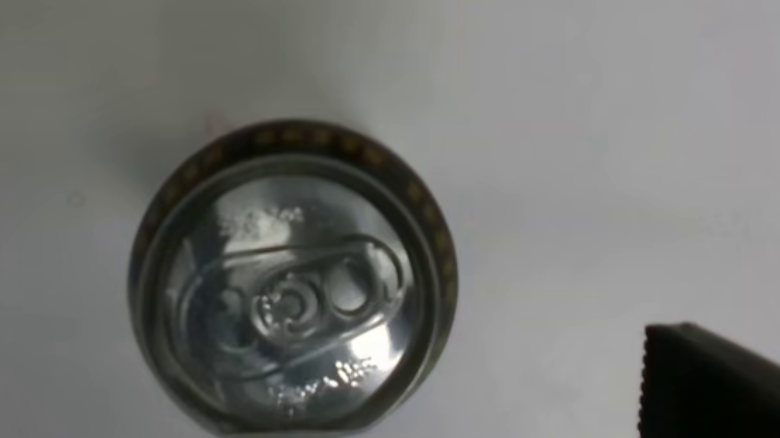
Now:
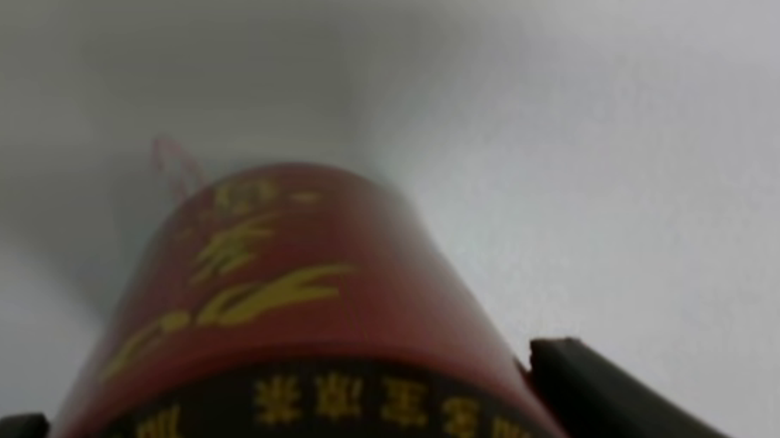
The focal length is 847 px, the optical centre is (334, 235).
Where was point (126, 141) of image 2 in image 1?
[192, 121]
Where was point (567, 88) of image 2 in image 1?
[473, 71]
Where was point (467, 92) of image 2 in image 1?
[408, 77]
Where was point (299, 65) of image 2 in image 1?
[300, 66]
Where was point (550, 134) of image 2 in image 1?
[465, 102]
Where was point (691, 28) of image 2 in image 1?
[549, 29]
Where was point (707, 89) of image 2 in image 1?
[564, 67]
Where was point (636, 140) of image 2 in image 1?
[521, 103]
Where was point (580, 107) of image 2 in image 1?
[482, 83]
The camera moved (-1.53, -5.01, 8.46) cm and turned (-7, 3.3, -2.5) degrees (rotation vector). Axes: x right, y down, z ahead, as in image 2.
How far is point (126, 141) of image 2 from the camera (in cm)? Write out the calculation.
Same point in image 1: (192, 121)
Lens distortion: small
Without the rotation = (192, 121) rotated by (7, -3.3, 2.5) degrees = (145, 4)
Disparity in y = 4 - 141 = -137 px
Pixels from centre = 4 - 235 = -231 px
Depth = (focal length * move down - pixels from centre * move ahead) / disparity = (847 * (-5.01) - (-231) * 8.46) / (-137) = (-4243.47 - (-1954.26)) / (-137) = -2289.21 / (-137) = 16.7 cm
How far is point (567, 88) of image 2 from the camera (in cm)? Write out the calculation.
Same point in image 1: (473, 71)
Lens distortion: small
Without the rotation = (473, 71) rotated by (7, -3.3, 2.5) degrees = (436, -32)
Disparity in x = 436 - 567 = -131 px
Pixels from centre = 436 - 334 = 102 px
Depth = (focal length * move right - pixels from centre * move ahead) / disparity = (847 * (-1.53) - 102 * 8.46) / (-131) = (-1295.91 - 862.92) / (-131) = -2158.83 / (-131) = 16.5 cm
